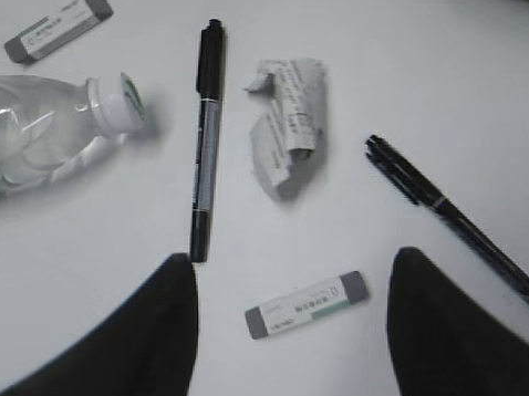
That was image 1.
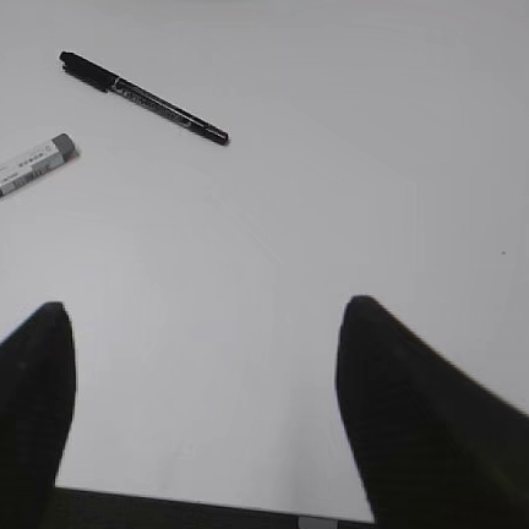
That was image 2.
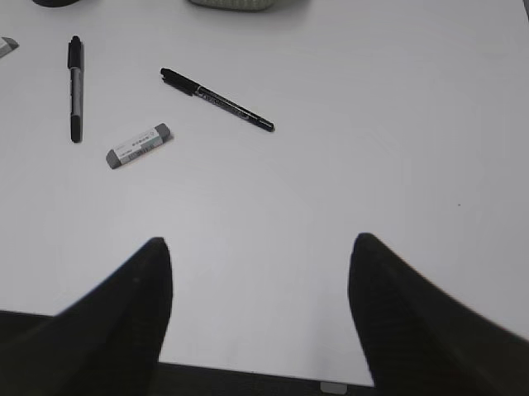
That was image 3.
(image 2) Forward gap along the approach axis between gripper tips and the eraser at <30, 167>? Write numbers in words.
Eleven inches
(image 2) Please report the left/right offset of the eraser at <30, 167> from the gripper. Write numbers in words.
Four inches to the left
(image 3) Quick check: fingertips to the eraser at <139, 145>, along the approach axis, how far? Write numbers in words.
Eleven inches
